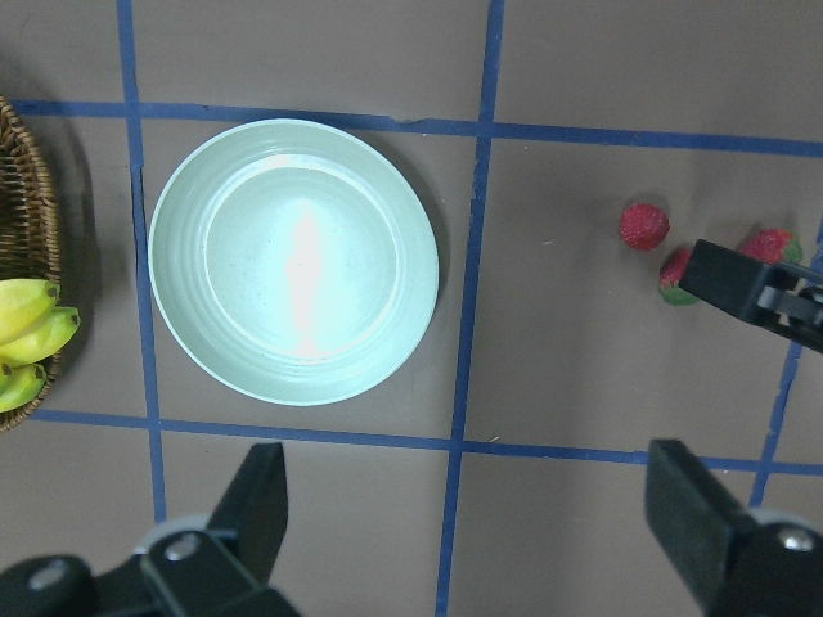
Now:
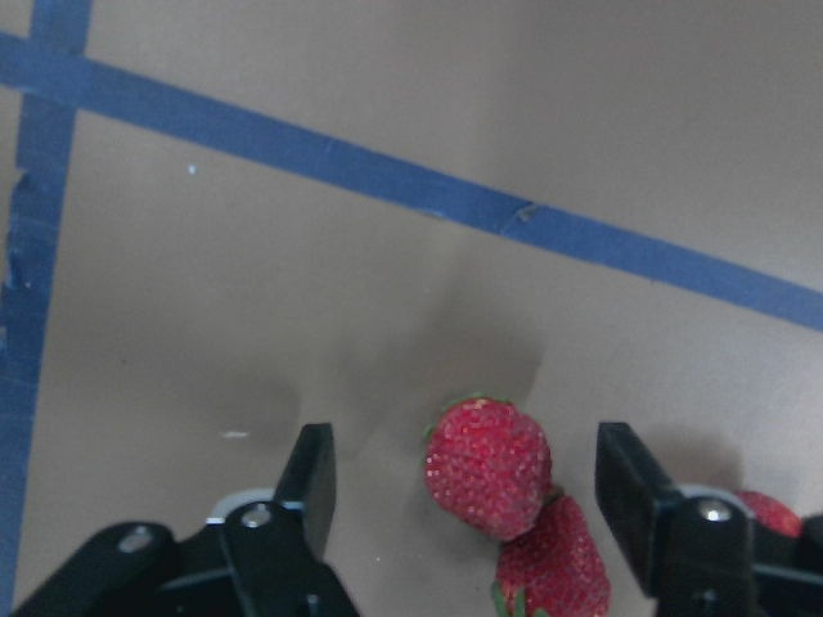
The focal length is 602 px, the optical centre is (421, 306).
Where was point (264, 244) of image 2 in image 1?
[549, 168]
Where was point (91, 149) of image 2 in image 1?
[496, 149]
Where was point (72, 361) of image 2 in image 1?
[492, 223]
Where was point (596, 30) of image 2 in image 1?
[645, 70]
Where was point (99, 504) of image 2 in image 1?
[503, 280]
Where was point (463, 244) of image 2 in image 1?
[617, 152]
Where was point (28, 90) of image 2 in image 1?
[478, 136]
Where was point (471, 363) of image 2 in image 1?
[629, 197]
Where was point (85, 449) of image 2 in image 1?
[497, 257]
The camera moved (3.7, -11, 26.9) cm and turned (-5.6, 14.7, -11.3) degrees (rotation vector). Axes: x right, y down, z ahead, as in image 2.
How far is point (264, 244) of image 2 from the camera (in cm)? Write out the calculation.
Match in image 1: (549, 168)
Lens distortion: small
With the camera's turn undone = (549, 168) rotated by (5.6, -14.7, 11.3) degrees = (425, 122)
Disparity in x = 425 - 264 = 161 px
Pixels from centre = 425 - 421 = 4 px
Depth = (focal length × move right - pixels from centre × move ahead) / disparity = (602 × 3.7 - 4 × 26.9) / 161 = (2227.4 - 107.6) / 161 = 2119.8 / 161 = 13.2 cm
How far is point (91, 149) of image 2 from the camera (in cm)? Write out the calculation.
Match in image 1: (496, 149)
Lens distortion: small
With the camera's turn undone = (496, 149) rotated by (5.6, -14.7, 11.3) degrees = (378, 88)
Disparity in x = 378 - 91 = 287 px
Pixels from centre = 378 - 421 = -43 px
Depth = (focal length × move right - pixels from centre × move ahead) / disparity = (602 × 3.7 - (-43) × 26.9) / 287 = (2227.4 - (-1156.7)) / 287 = 3384.1 / 287 = 11.8 cm
